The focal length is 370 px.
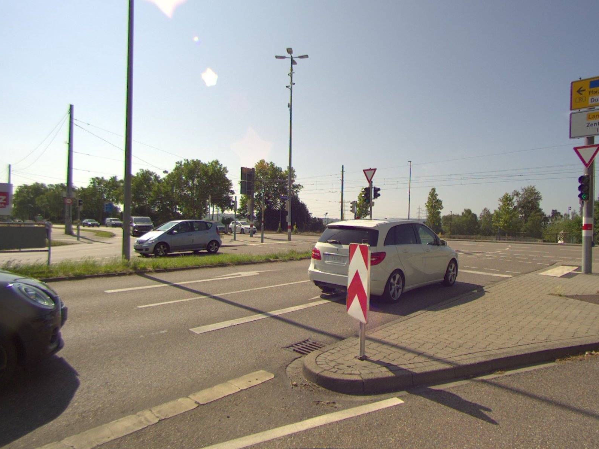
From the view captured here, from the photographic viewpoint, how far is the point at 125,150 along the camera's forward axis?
1038 centimetres

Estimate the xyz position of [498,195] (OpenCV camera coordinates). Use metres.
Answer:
(29.71, -4.10, 53.39)

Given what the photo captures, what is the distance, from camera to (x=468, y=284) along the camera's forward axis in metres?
8.55

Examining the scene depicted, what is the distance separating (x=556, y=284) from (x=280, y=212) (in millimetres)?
70493

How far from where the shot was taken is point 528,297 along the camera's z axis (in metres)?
6.73

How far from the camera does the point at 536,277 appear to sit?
29.7ft

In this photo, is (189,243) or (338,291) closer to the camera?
(338,291)

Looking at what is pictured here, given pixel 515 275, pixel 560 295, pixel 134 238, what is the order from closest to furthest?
pixel 560 295 → pixel 515 275 → pixel 134 238

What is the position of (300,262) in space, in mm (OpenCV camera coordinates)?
(34, 1229, 12582)

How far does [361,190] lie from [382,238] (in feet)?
199

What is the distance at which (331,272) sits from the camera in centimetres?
676

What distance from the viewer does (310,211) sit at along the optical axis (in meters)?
79.3

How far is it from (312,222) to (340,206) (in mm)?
6880

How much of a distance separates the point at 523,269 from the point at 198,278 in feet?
33.2

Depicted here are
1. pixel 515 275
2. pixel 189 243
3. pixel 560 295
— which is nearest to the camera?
pixel 560 295

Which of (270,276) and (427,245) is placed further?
(270,276)

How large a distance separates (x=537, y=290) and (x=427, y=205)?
55.4 metres

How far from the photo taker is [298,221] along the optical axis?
76.2 meters

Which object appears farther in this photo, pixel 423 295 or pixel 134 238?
pixel 134 238

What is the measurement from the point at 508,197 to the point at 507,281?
168 feet

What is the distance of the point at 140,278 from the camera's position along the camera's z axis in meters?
8.95

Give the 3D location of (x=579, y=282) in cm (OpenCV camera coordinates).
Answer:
(669, 134, 841)

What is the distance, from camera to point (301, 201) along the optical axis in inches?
3004
